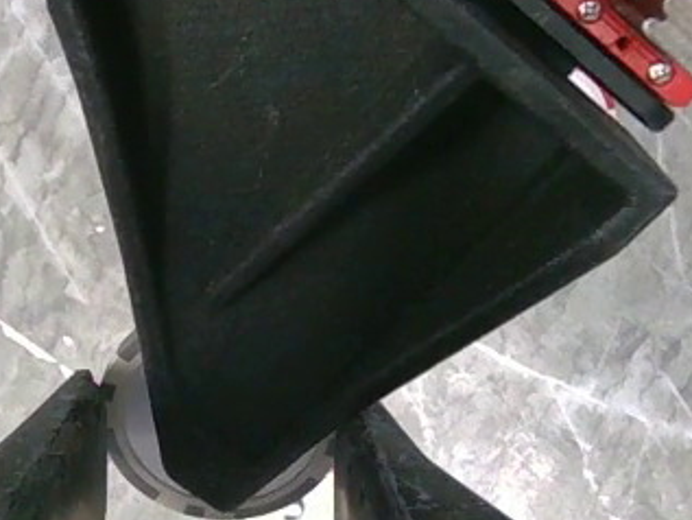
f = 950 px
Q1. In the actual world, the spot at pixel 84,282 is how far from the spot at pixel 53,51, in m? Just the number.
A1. 0.071

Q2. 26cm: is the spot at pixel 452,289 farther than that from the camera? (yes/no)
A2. no

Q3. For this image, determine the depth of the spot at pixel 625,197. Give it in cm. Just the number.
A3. 9.6

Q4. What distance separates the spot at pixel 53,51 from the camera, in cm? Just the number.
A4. 28.3

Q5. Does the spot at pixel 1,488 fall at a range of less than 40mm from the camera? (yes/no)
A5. no

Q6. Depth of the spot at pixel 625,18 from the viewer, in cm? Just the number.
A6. 9.4

